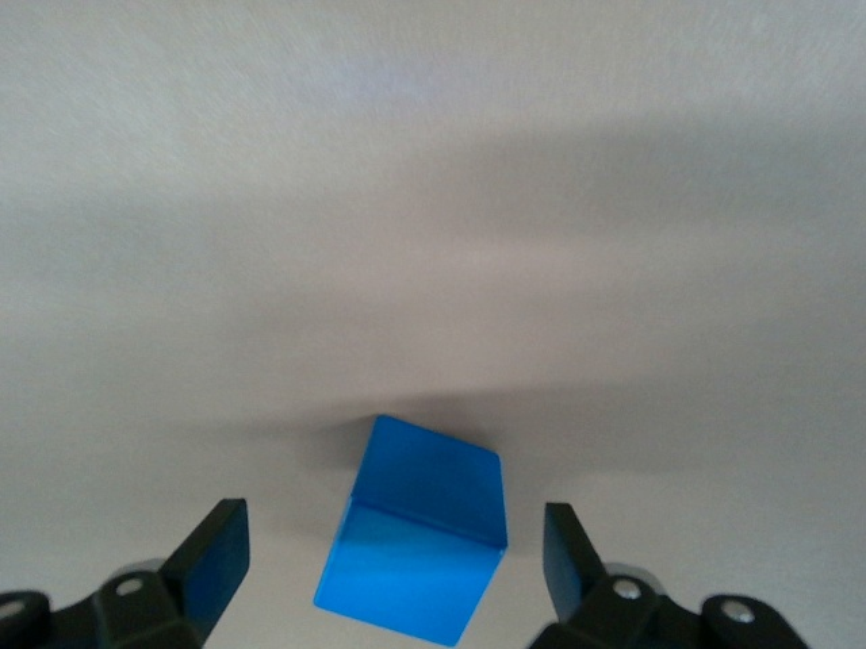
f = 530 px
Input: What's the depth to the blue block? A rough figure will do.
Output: 6 in or so.
